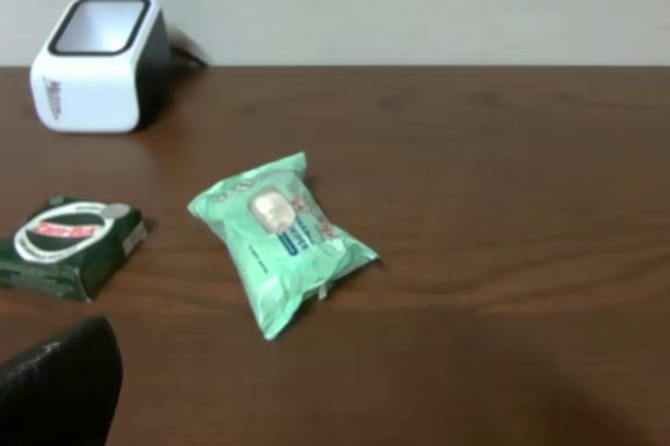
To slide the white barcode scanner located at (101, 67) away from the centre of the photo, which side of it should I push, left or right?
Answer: right
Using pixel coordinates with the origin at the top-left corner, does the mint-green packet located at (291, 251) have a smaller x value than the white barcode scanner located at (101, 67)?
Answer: no
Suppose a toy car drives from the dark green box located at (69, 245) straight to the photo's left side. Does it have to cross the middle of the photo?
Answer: no
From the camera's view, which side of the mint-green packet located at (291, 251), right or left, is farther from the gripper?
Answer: left
